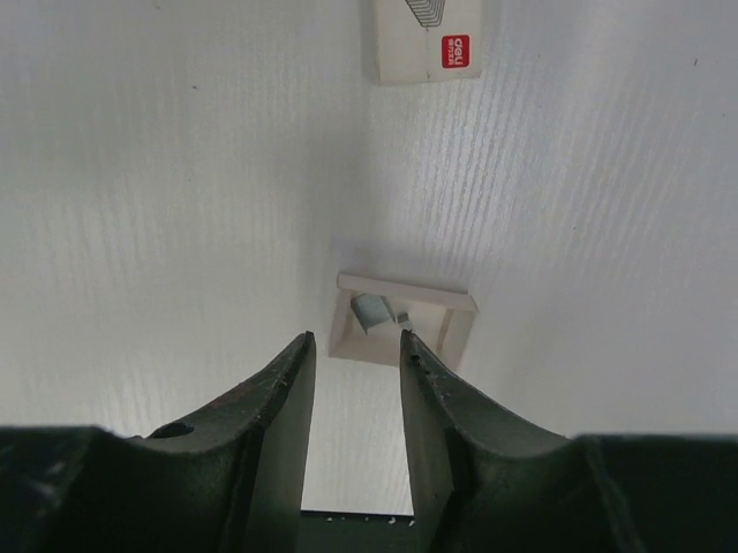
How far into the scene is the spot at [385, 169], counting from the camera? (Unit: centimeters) approx. 15.8 cm
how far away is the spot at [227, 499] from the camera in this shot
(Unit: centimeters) approx. 5.3 cm
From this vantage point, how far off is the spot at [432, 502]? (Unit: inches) approx. 3.2 in
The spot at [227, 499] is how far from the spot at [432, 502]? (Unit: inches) approx. 1.7 in
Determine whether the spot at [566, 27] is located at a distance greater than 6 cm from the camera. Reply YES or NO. YES
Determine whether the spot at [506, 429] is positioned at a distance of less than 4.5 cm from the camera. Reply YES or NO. NO
